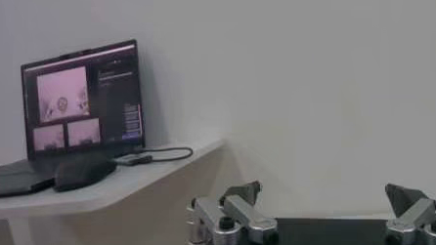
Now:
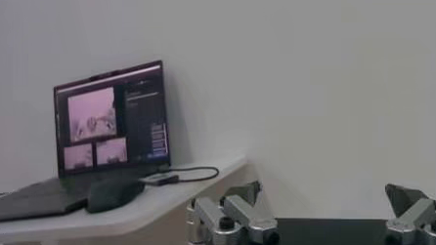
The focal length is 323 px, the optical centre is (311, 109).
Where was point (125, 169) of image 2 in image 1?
[98, 150]
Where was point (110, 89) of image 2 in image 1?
[82, 68]
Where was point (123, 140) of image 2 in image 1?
[96, 121]
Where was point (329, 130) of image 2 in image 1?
[306, 113]
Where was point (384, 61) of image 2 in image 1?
[361, 44]
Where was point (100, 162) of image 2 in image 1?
[71, 143]
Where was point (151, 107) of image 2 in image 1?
[124, 88]
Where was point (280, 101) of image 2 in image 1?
[257, 83]
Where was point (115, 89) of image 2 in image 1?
[87, 68]
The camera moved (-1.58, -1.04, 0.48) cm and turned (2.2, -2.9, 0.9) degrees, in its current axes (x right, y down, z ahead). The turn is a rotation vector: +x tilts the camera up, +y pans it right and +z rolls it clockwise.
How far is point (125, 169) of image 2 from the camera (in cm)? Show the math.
Match in image 1: (98, 150)
Lens distortion: small
Corrected for the turn = (98, 150) rotated by (-2.2, 2.9, -0.9) degrees = (120, 164)
Disparity in x = 120 − 125 = -5 px, too small to triangulate
Depth by eye ≈ 76.4 cm
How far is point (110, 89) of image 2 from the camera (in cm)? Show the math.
Match in image 1: (82, 68)
Lens distortion: small
Corrected for the turn = (82, 68) rotated by (-2.2, 2.9, -0.9) degrees = (106, 85)
Disparity in x = 106 − 110 = -4 px, too small to triangulate
Depth by eye ≈ 80.8 cm
